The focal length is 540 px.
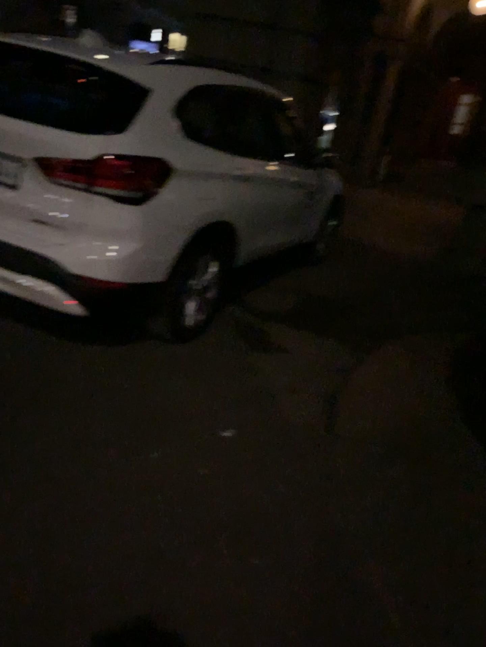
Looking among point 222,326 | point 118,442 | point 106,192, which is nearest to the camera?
point 118,442

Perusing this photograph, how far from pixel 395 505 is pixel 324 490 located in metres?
0.29

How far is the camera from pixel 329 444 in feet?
8.17

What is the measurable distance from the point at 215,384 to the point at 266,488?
790 mm

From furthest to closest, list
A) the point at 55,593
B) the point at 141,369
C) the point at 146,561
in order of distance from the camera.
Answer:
the point at 141,369 > the point at 146,561 > the point at 55,593

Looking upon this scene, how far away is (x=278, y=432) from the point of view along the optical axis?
2506 mm

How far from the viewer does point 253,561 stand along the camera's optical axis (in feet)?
5.80

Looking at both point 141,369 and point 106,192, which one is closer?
point 106,192

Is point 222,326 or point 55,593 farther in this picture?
point 222,326

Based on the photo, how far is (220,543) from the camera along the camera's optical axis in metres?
1.80

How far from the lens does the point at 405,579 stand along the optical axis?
6.02ft

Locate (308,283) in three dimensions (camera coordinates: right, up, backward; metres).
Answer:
(0.58, 0.29, -4.71)

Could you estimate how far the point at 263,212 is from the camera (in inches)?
135

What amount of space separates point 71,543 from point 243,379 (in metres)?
1.39

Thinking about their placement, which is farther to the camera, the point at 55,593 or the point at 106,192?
the point at 106,192

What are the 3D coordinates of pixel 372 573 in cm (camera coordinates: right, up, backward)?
(44, -87, -183)

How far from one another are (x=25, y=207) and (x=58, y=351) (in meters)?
0.73

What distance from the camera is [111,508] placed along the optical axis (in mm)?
1853

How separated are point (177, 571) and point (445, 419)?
182cm

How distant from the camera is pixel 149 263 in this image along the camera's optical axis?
8.44 ft

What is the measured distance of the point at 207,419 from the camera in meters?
2.48

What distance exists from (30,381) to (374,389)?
1.83 m

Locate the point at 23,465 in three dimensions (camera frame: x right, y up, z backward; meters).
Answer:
(-0.79, -0.54, -1.95)
